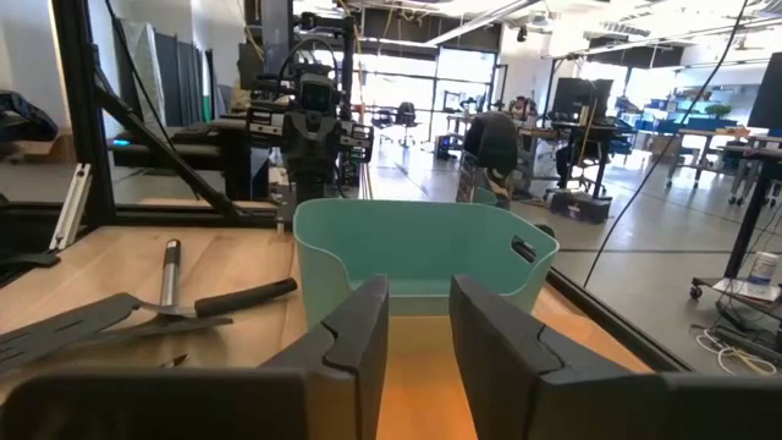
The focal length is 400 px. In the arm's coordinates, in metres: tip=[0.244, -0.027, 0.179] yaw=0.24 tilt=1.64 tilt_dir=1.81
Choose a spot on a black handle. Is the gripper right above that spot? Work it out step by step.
Black handle: pixel (229, 303)
Spot straight below the gripper: below the image
Gap right in the image ~ -0.177 m
Gap up in the image ~ 0.312 m
Image right, in the arm's axes = (cos(yaw), sin(yaw)) = (cos(0.24), sin(0.24)) = (0.971, 0.238)
Image up, in the arm's axes = (-sin(yaw), cos(yaw)) = (-0.238, 0.971)
Move = gap right * image right + gap up * image up = -0.177 * (0.971, 0.238) + 0.312 * (-0.238, 0.971) = (-0.246, 0.261) m
Target = tip + move = (0.244, -0.027) + (-0.246, 0.261) = (-0.002, 0.234) m
Length of the move = sqrt((-0.246)**2 + 0.261**2) = 0.359 m
Lined up (within 0.02 m)? 0.359 >= 0.02, so no
